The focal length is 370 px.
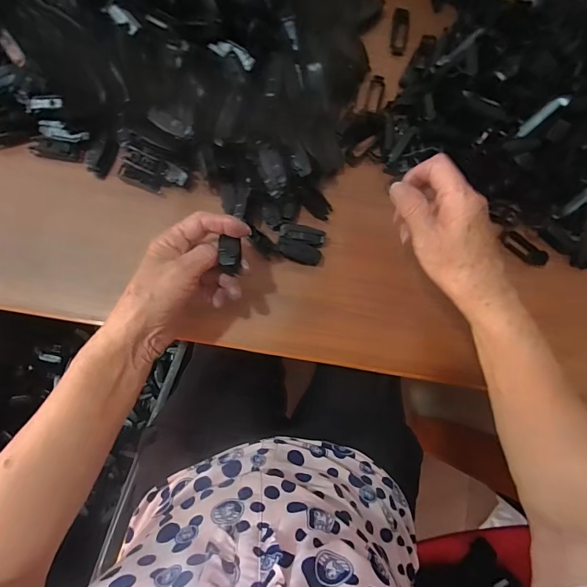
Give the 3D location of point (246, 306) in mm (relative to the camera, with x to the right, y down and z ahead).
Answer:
(-49, 15, 376)

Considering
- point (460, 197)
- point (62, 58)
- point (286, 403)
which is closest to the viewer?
point (460, 197)

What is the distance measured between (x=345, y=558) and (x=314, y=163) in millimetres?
355

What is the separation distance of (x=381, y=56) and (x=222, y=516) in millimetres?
518

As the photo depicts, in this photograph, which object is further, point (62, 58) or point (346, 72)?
point (346, 72)

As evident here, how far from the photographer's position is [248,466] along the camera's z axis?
38.6 cm

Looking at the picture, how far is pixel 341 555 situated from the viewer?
0.274 m

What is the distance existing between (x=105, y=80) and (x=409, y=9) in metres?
0.365

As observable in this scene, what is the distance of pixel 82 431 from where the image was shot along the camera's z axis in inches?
10.31

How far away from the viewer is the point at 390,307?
0.421 meters

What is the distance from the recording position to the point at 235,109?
0.367 metres

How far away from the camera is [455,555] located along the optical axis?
633 mm

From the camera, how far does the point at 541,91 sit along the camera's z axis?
39.7 centimetres

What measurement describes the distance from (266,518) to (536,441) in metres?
0.233

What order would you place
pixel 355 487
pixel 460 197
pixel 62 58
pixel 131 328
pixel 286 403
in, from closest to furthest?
pixel 131 328 → pixel 460 197 → pixel 62 58 → pixel 355 487 → pixel 286 403

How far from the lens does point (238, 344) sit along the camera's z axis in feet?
1.265

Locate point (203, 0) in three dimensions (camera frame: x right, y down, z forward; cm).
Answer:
(-8.7, -27.7, 35.9)

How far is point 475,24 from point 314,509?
0.522m

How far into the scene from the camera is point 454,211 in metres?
0.294

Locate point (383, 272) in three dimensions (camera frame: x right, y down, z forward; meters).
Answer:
(0.099, -0.022, 0.419)

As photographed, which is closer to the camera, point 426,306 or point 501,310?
point 501,310

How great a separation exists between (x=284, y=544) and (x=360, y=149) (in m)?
0.394

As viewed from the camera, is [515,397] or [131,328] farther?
[515,397]
